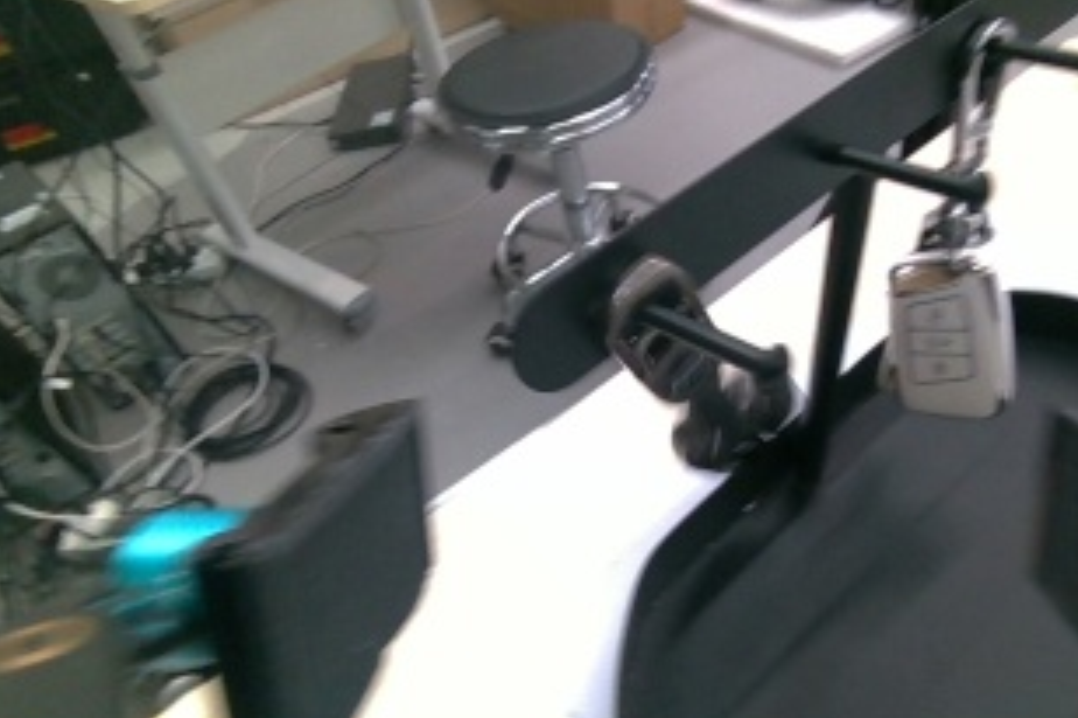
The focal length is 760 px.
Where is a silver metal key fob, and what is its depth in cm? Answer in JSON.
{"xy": [950, 344], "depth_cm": 25.4}
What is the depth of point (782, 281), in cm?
45.8
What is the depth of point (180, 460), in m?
1.24
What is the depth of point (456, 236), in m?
1.59
